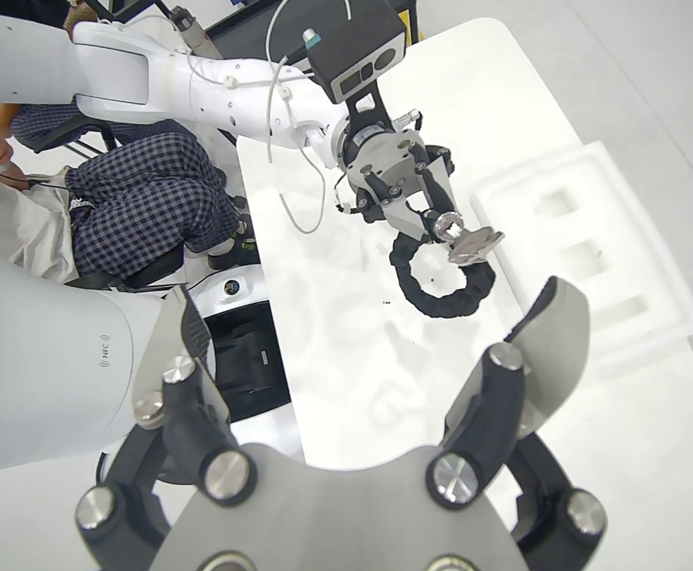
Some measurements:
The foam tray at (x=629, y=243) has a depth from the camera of 40 centimetres.
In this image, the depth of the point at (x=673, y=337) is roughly 36 centimetres.
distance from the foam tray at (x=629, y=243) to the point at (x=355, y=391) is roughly 47 centimetres
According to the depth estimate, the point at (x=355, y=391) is 51 centimetres from the camera.
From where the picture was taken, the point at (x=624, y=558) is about 37 centimetres away.
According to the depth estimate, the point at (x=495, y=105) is 51 centimetres from the camera.
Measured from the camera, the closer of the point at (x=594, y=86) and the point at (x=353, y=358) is the point at (x=353, y=358).
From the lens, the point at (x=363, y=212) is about 26 centimetres away.
